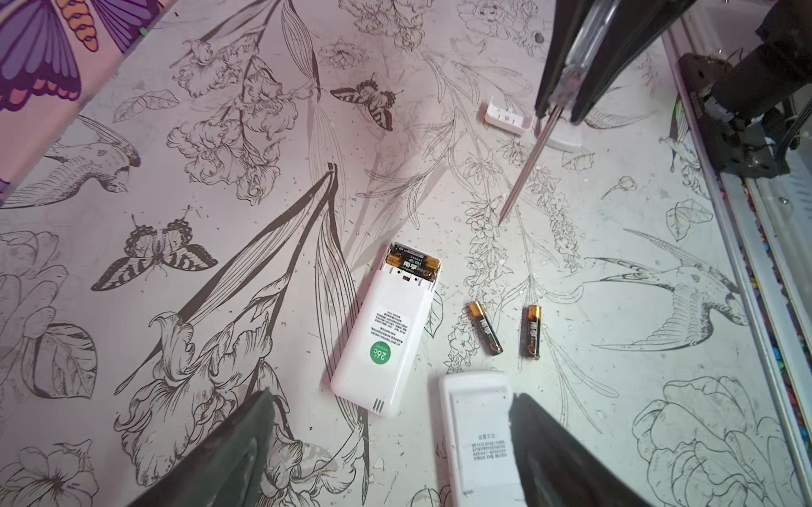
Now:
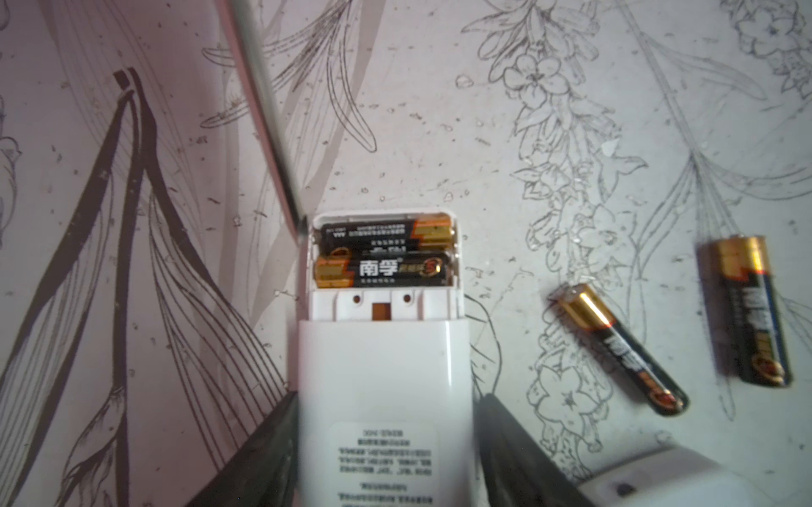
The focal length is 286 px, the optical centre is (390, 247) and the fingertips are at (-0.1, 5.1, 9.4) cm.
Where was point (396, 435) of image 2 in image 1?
[398, 317]
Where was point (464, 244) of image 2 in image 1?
[440, 273]
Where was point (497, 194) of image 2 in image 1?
[457, 261]
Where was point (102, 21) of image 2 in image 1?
[330, 143]
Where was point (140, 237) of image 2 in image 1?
[317, 223]
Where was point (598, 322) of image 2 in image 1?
[479, 313]
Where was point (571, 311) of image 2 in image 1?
[472, 308]
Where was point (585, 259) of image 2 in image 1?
[483, 296]
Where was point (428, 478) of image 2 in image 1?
[403, 334]
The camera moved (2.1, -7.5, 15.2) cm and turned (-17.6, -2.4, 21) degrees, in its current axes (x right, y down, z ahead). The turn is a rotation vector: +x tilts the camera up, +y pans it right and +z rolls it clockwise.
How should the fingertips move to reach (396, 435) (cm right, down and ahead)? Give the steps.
Same point in image 1: (398, 317)
Lens distortion: small
Corrected for the turn = (398, 317) rotated by (17.6, 2.4, -21) degrees = (418, 220)
Disparity in y = 220 − 435 = -215 px
Pixels from centre = 220 − 247 = -27 px
Depth = (focal length × move down − pixels from centre × move ahead) / disparity = (286 × (-7.5) − (-27) × 15.2) / (-215) = (-2145 − (-410.4)) / (-215) = -1734.6 / (-215) = 8.1 cm
Right of the camera ≈ 0.2 cm
Down from the camera ≈ 5.0 cm
Offset = (right, down, depth) − fingertips = (0.2, 5.0, 8.1) − (-0.1, 5.1, 9.4) = (0.3, -0.1, -1.3) cm
Between the fingers? yes
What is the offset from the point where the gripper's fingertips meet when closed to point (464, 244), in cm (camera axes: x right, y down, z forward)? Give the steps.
Same point in image 1: (440, 273)
Lens distortion: small
Corrected for the turn = (440, 273) rotated by (17.6, 2.4, -21) degrees = (444, 163)
Disparity in y = 163 − 244 = -81 px
Pixels from centre = 163 − 247 = -84 px
Depth = (focal length × move down − pixels from centre × move ahead) / disparity = (286 × (-7.5) − (-84) × 15.2) / (-81) = (-2145 − (-1276.8)) / (-81) = -868.2 / (-81) = 10.7 cm
Right of the camera = (x − centre x) × depth / focal length = (464 − 390) × 10.7 / 286 = 2.8 cm
Down from the camera = (y − centre y) × depth / focal length = (244 − 247) × 10.7 / 286 = -0.1 cm
Offset = (right, down, depth) − fingertips = (2.8, -0.1, 10.7) − (-0.1, 5.1, 9.4) = (2.9, -5.2, 1.3) cm
Between the fingers? no
